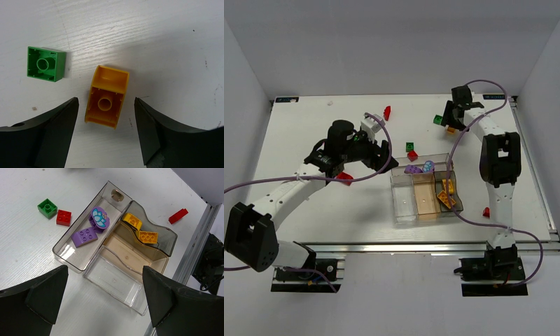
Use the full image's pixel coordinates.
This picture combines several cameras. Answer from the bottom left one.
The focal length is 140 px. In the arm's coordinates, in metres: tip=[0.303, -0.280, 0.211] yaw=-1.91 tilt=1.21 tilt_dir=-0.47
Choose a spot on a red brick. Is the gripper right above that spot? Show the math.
Red brick: at (63, 217)
Where the gripper would land: (80, 283)
Offset right in the image ~ -0.055 m
Offset up in the image ~ 0.155 m
Image right, in the arm's axes = (cos(yaw), sin(yaw)) = (cos(-1.91), sin(-1.91)) = (-0.333, -0.943)
Image up, in the arm's axes = (-sin(yaw), cos(yaw)) = (0.943, -0.333)
Move = offset right * image right + offset up * image up = -0.055 * (-0.333, -0.943) + 0.155 * (0.943, -0.333) = (0.164, 0.000) m
Target = tip + move = (0.303, -0.280) + (0.164, 0.000) = (0.467, -0.280) m
Distance to move = sqrt(0.164**2 + 0.000**2) = 0.164 m
Lined up (within 0.02 m)? 0.164 >= 0.02, so no
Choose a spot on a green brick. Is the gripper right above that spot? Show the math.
Green brick: at (47, 207)
Where the gripper would land: (80, 283)
Offset right in the image ~ -0.096 m
Offset up in the image ~ 0.175 m
Image right, in the arm's axes = (cos(yaw), sin(yaw)) = (cos(-1.91), sin(-1.91)) = (-0.333, -0.943)
Image up, in the arm's axes = (-sin(yaw), cos(yaw)) = (0.943, -0.333)
Move = offset right * image right + offset up * image up = -0.096 * (-0.333, -0.943) + 0.175 * (0.943, -0.333) = (0.197, 0.032) m
Target = tip + move = (0.303, -0.280) + (0.197, 0.032) = (0.500, -0.248) m
Distance to move = sqrt(0.197**2 + 0.032**2) = 0.200 m
Lined up (within 0.02 m)? 0.200 >= 0.02, so no
